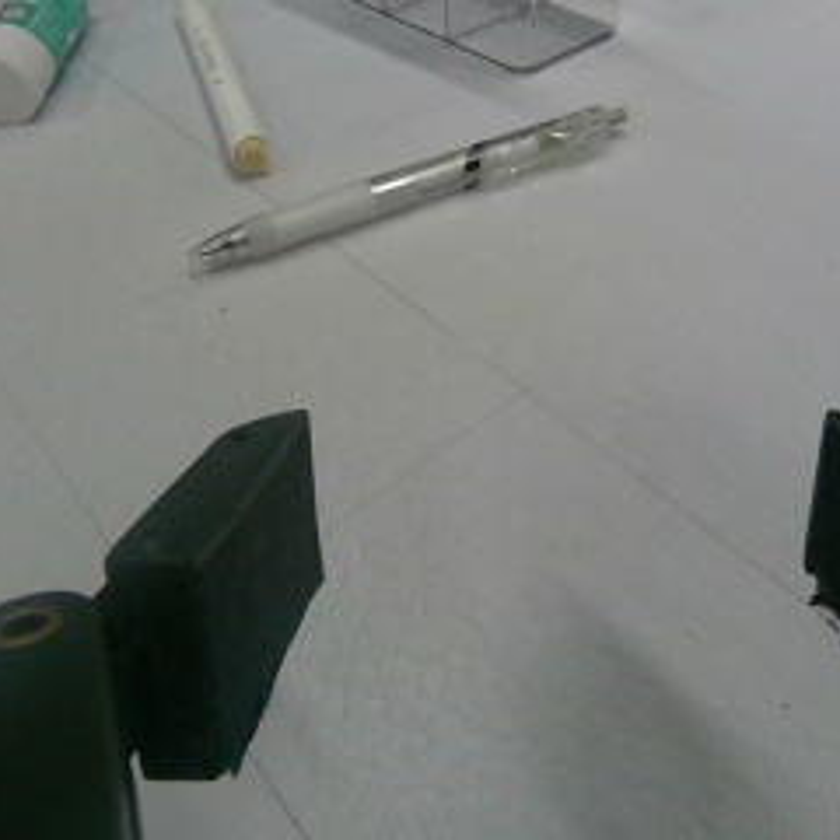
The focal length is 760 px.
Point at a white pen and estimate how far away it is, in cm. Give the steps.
Pixel: (498, 159)
Endpoints: (190, 257), (624, 120)
Span in the image = √((624 − 190)² + (257 − 120)²) = 455 px
Physical span ≈ 14.8 cm
Distance = focal length × physical span / span in the image = 760 × 14.8 / 455 = 24.7 cm
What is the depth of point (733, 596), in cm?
14.7
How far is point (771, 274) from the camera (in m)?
0.210
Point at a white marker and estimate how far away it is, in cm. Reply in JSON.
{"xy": [243, 131], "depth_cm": 24.3}
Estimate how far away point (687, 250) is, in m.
0.218
